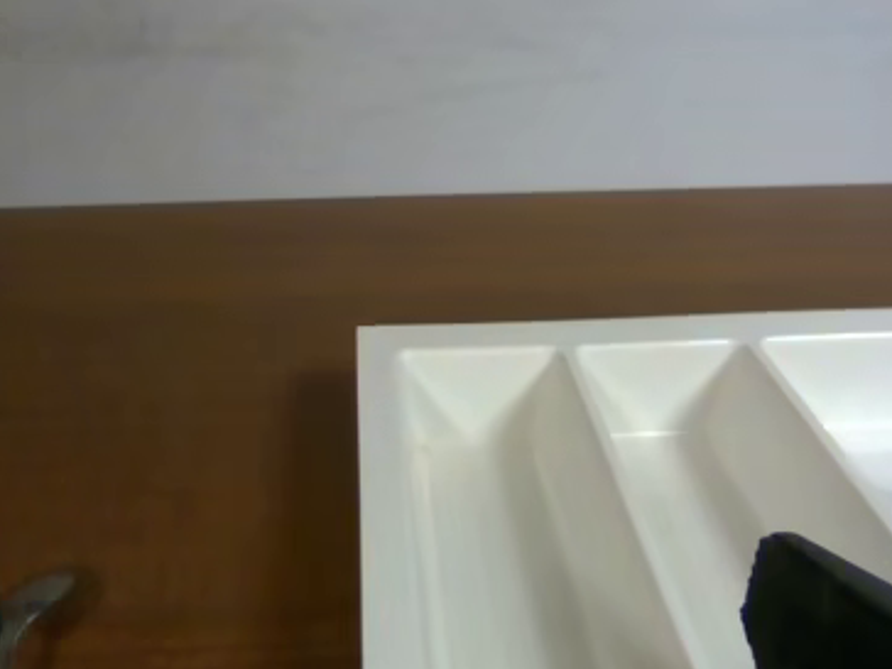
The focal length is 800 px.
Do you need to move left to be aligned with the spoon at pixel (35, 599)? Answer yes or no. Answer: yes
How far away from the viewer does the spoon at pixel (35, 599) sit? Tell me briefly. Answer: About 29.2 centimeters.
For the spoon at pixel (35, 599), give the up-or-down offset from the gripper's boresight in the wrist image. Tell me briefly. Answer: Should be 15.6 centimeters down.
